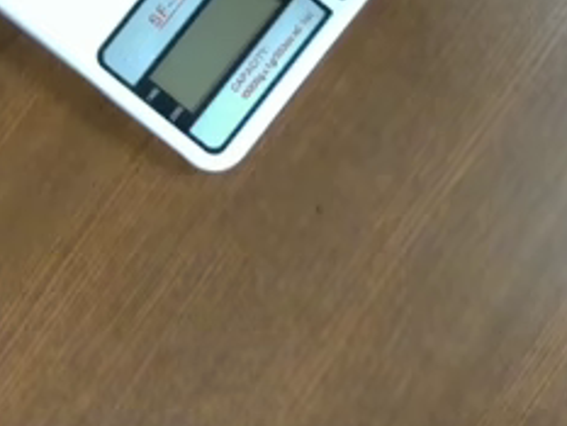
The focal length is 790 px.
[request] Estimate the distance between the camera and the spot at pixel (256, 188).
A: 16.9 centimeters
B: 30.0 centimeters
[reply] B
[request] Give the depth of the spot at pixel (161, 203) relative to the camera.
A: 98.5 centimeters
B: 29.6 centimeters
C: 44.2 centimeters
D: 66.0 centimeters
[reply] B
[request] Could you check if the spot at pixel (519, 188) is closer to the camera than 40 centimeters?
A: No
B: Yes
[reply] B
